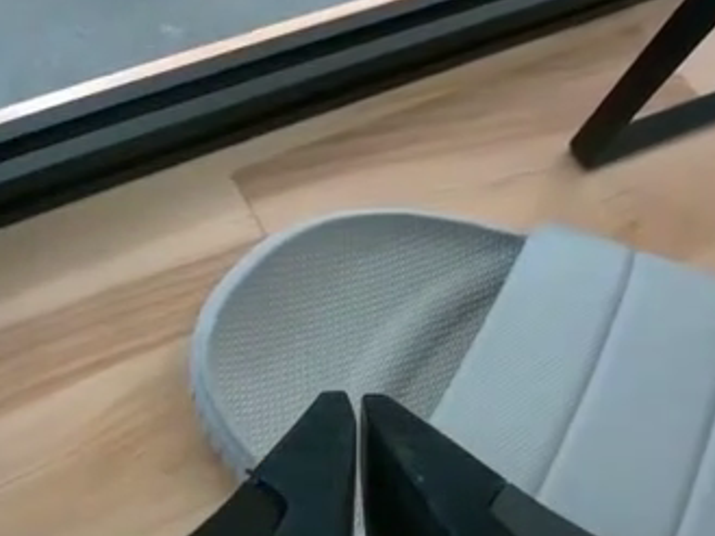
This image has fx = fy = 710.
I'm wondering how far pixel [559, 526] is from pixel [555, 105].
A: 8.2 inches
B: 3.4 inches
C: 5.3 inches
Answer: A
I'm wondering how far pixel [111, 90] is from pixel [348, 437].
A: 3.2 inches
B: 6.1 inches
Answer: B
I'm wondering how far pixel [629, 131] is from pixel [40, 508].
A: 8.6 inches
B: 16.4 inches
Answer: A
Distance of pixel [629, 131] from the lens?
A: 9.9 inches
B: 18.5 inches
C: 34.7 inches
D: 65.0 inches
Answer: A
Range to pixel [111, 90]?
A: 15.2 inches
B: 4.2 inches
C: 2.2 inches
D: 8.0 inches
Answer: D
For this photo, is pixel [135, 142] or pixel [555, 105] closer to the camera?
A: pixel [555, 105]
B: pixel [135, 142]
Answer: B
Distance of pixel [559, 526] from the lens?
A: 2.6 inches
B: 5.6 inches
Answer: A
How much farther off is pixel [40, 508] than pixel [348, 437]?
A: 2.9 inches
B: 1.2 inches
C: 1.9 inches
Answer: A
